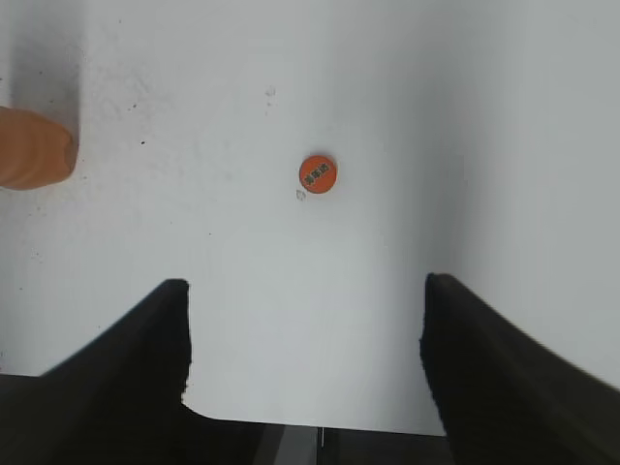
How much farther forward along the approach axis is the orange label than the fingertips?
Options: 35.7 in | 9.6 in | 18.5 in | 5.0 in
9.6 in
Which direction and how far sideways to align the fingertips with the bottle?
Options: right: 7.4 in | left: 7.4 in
left: 7.4 in
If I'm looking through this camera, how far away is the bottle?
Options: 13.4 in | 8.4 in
13.4 in
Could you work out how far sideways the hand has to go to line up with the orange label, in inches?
right: 0.5 in
